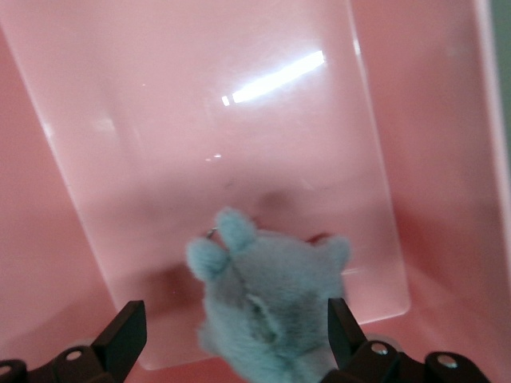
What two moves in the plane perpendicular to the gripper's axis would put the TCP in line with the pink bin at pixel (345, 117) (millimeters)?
Go 69 mm right and 104 mm up.
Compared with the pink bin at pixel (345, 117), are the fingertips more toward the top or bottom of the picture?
The fingertips are nearer the bottom of the picture than the pink bin at pixel (345, 117).
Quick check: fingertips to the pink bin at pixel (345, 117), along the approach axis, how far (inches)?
1.9 in along the approach axis.
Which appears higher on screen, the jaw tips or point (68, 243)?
In the photo, point (68, 243) appears higher than the jaw tips.
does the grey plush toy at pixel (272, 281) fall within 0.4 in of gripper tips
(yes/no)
no
